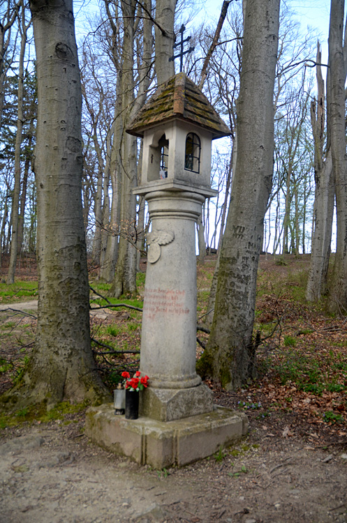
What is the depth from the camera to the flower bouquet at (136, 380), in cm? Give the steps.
Edges: (122, 383), (148, 383)
Real span across the view: about 25.4 cm
Span in pixels = 148 - 122 = 26 px
Focal length: about 390 px
Distance from the camera = focal length * real span / span in pixels = 390 * 25.4 / 26 = 381.0 cm
